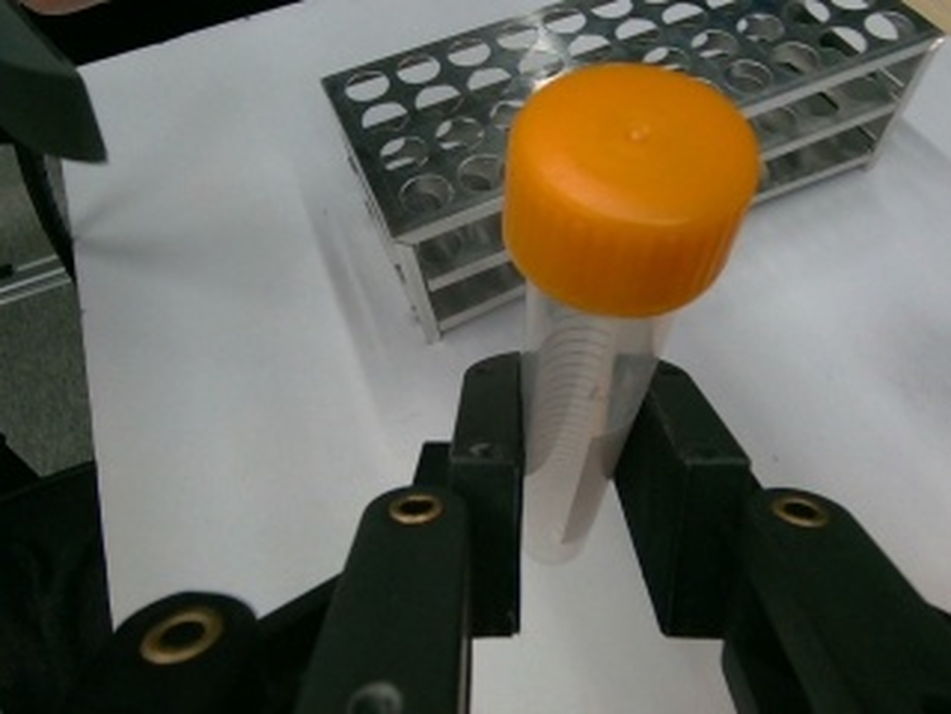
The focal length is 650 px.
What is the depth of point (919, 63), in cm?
27.4
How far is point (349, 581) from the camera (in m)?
0.055
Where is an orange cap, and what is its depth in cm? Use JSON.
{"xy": [634, 150], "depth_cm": 4.8}
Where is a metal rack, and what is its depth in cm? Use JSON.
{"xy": [818, 63], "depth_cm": 26.2}
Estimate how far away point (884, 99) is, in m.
0.291
